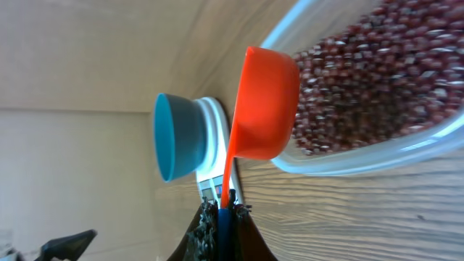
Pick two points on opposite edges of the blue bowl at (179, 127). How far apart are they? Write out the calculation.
Actual span ≈ 13.8 cm
Edges: (179, 97), (179, 177)
Apparent span = 177 − 97 = 80 px
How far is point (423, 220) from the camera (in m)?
0.167
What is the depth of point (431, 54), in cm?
13.6
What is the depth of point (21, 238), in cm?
90.6
